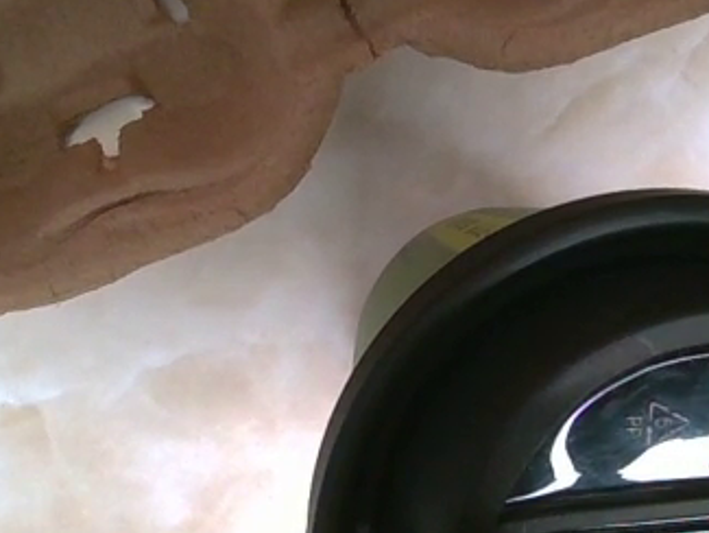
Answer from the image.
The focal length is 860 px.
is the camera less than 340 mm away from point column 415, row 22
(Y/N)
Y

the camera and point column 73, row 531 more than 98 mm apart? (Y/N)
Y

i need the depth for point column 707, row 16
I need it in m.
Roughly 0.20 m from the viewpoint.

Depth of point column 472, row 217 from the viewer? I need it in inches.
I'd say 8 in.

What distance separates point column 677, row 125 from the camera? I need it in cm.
20 cm.

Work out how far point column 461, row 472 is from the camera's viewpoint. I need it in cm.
9 cm, roughly.

